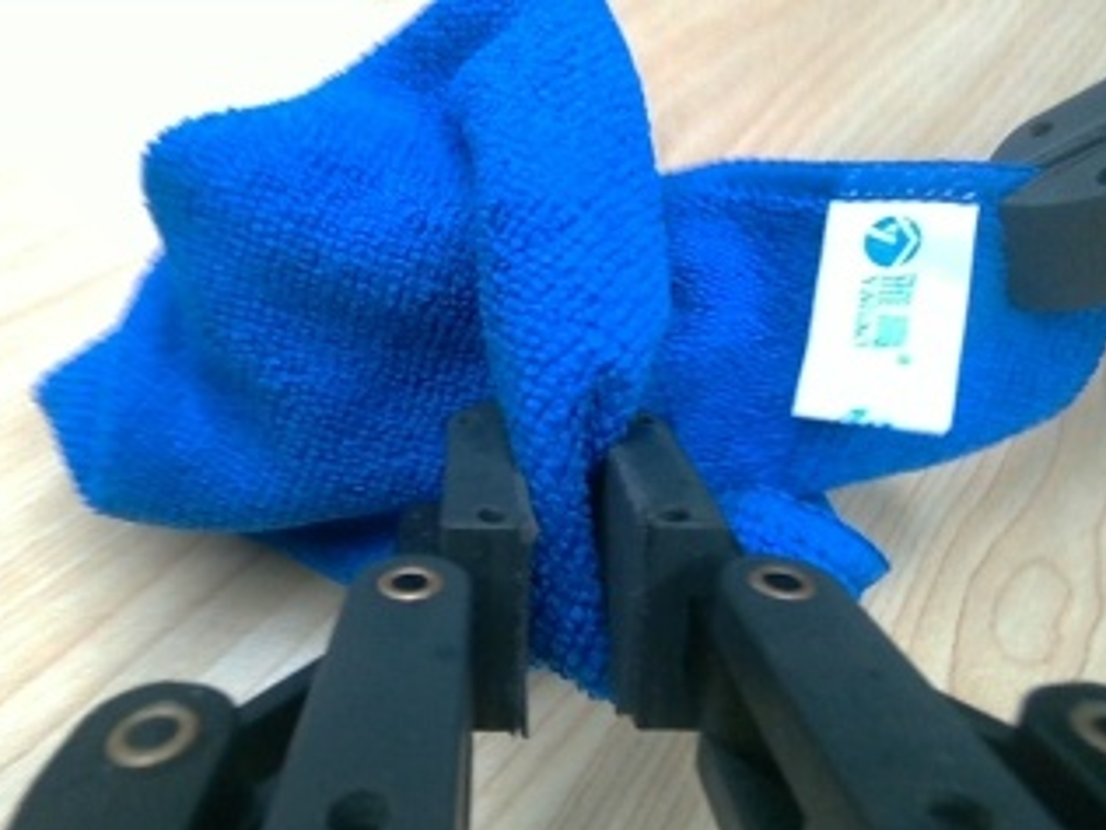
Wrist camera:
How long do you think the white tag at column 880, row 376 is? 3 centimeters
